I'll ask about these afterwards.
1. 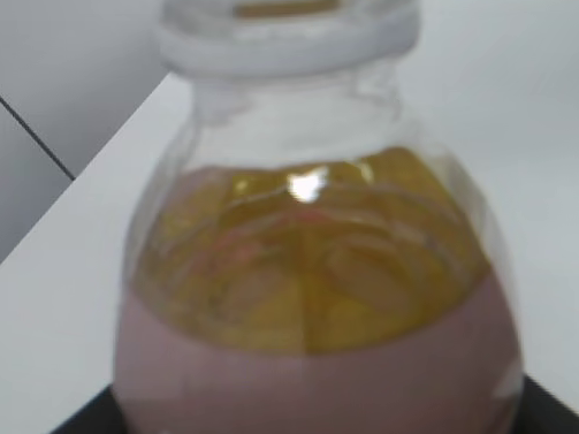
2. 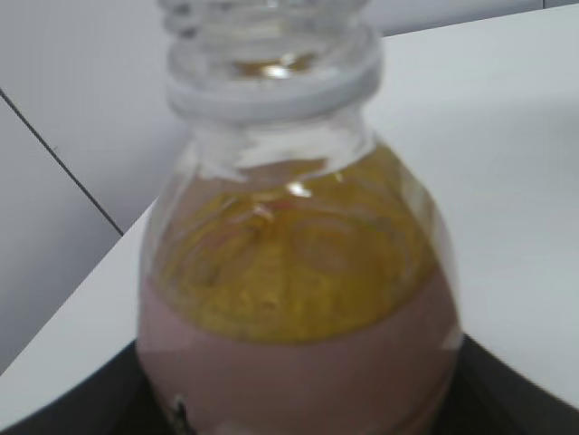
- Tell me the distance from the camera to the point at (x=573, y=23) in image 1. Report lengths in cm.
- Roughly 36.3 cm.
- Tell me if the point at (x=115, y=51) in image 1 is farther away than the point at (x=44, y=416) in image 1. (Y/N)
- Y.
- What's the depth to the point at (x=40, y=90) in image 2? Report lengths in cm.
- Roughly 49.4 cm.
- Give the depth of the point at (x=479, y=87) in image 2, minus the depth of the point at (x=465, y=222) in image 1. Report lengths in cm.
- 15.4 cm.
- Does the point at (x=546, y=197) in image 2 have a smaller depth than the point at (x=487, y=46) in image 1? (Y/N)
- Y.
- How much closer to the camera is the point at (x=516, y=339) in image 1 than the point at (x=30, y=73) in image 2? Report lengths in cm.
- 24.5 cm.
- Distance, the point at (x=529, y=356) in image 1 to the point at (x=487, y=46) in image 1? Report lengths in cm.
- Roughly 23.0 cm.
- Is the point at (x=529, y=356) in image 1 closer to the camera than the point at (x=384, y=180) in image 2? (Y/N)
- Y.
